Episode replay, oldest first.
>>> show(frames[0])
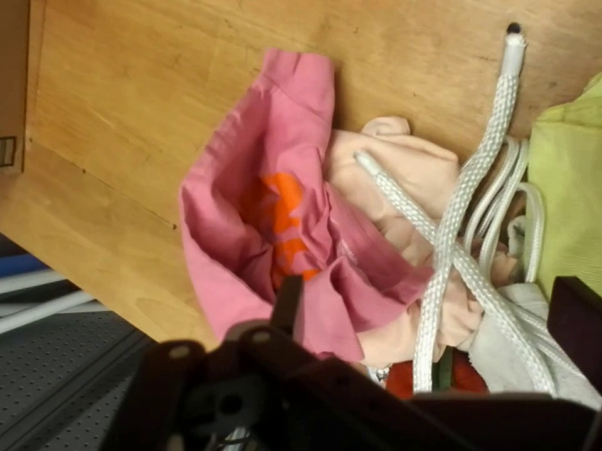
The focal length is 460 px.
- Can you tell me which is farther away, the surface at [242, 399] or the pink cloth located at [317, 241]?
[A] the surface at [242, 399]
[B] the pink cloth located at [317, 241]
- [B]
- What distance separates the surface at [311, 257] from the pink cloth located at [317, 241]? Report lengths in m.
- 0.015 meters
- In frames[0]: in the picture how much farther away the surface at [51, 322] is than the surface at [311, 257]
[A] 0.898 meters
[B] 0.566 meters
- [A]
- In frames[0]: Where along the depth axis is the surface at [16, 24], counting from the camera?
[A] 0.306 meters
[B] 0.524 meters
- [B]
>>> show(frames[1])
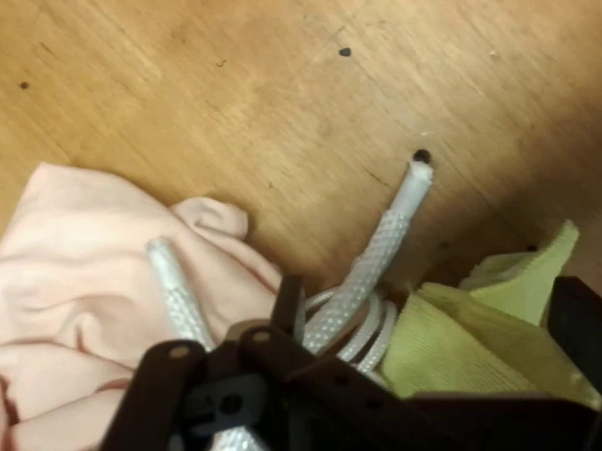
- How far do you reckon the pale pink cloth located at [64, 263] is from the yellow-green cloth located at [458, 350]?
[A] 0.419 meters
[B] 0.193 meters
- [B]
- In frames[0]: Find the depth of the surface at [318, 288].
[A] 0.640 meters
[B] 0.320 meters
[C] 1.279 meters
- [B]
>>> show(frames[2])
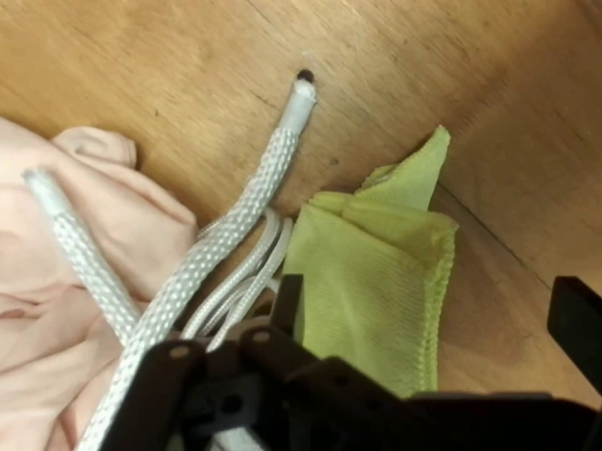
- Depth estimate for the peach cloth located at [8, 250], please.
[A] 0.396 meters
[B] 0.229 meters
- [B]
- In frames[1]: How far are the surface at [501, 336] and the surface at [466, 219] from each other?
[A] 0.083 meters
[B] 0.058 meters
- [A]
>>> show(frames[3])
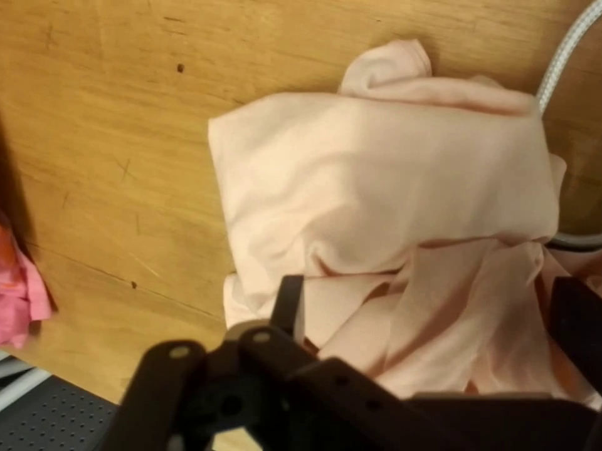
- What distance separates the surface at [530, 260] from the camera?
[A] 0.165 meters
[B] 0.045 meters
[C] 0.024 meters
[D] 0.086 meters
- [A]
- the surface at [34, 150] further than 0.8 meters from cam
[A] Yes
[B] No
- [B]
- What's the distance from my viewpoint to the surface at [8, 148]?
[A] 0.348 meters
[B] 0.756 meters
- [A]
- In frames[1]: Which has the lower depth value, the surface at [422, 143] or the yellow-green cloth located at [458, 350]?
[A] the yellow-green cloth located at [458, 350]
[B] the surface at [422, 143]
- [A]
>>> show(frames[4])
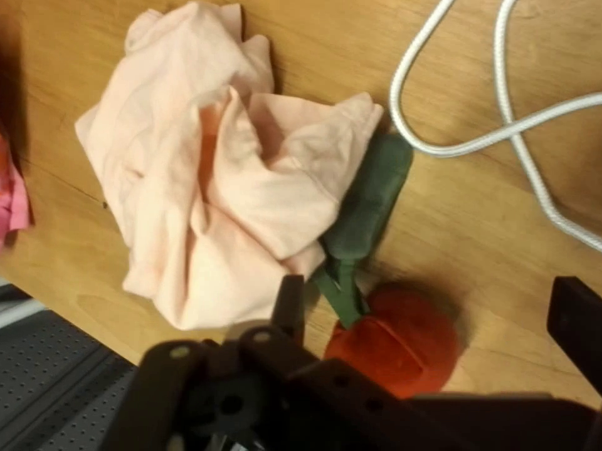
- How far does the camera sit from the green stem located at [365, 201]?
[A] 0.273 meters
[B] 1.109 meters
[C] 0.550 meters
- [A]
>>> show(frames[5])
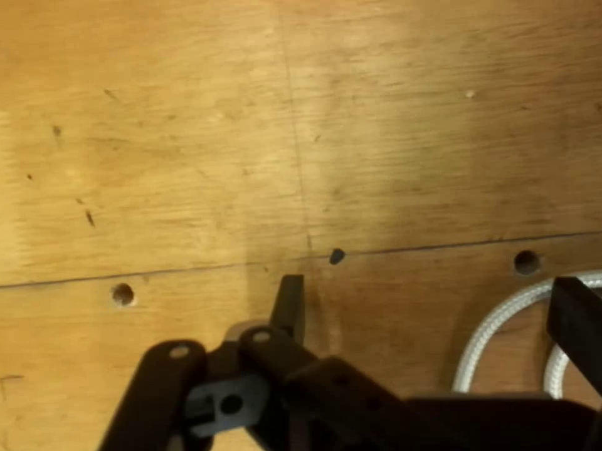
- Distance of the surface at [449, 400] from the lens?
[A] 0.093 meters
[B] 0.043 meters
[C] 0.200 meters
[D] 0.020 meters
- [A]
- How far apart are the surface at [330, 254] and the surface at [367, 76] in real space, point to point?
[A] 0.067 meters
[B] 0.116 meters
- [A]
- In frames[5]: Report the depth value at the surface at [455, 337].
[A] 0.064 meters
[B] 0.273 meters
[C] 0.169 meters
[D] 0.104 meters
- [C]
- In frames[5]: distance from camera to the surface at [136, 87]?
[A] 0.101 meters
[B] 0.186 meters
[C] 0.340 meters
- [B]
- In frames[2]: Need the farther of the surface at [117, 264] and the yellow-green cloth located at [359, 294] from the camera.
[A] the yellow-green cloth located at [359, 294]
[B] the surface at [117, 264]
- [B]
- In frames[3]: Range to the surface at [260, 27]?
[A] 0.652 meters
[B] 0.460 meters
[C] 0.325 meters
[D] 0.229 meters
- [D]
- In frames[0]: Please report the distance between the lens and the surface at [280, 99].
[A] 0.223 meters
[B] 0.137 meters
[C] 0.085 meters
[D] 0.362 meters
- [D]
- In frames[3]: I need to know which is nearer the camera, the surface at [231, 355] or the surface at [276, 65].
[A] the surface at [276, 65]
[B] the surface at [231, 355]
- [B]
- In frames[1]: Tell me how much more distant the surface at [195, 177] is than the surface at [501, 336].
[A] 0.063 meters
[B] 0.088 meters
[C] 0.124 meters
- [B]
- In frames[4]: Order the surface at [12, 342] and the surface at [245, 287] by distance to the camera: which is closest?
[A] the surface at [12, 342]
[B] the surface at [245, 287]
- [B]
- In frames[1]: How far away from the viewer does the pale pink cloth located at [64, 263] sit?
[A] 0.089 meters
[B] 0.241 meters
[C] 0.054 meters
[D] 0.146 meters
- [B]
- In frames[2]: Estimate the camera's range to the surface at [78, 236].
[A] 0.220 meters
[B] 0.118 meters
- [A]
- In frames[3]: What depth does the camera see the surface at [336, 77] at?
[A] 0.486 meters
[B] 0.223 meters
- [B]
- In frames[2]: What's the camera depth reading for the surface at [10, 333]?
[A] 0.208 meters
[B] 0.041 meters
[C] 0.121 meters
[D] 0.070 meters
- [A]
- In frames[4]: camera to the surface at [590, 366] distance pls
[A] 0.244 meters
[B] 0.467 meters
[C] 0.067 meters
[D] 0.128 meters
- [D]
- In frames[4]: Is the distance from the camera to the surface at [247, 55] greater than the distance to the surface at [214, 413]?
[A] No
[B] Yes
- [B]
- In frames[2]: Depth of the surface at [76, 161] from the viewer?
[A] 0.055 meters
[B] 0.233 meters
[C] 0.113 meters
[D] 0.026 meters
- [B]
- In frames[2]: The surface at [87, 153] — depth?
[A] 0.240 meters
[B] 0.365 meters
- [A]
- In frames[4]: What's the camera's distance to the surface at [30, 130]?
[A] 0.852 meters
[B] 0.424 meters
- [B]
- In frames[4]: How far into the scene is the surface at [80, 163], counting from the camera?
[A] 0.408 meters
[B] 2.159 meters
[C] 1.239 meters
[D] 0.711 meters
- [A]
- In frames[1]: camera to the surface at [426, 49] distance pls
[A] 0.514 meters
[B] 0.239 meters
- [B]
